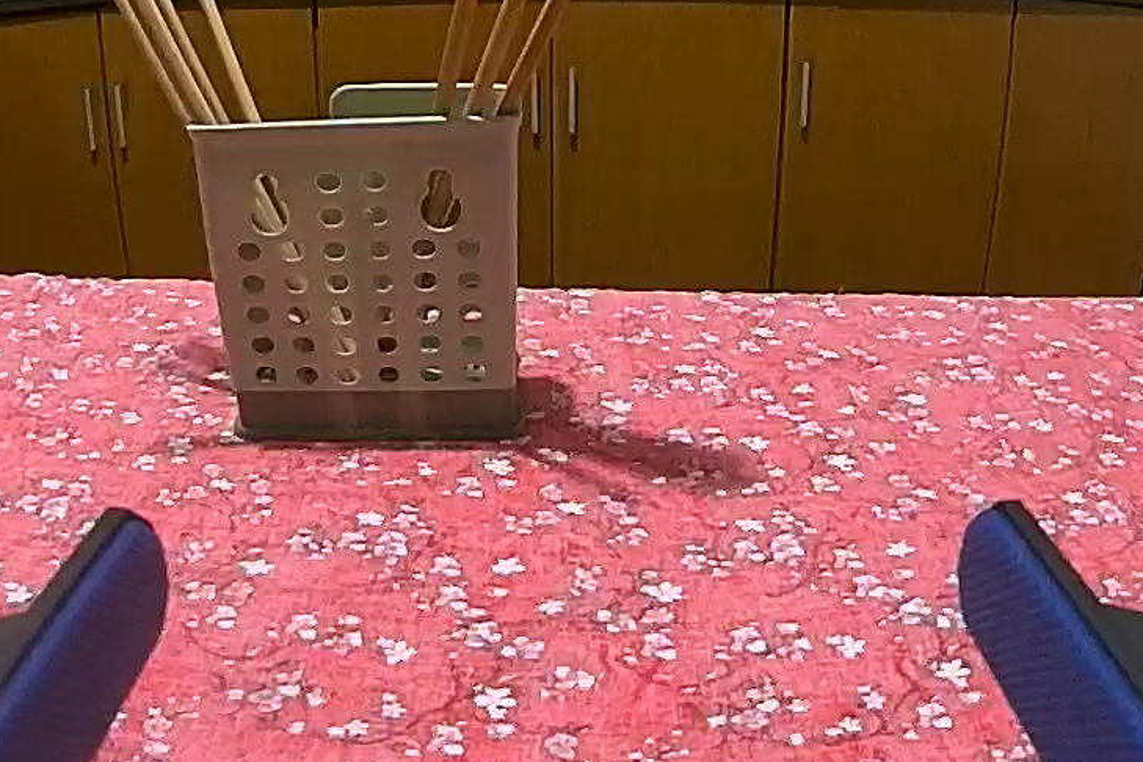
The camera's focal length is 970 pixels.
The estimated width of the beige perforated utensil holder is 12.5 cm.
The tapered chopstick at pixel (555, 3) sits 34.7 cm from the camera.
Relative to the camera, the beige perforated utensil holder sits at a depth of 37.9 cm.
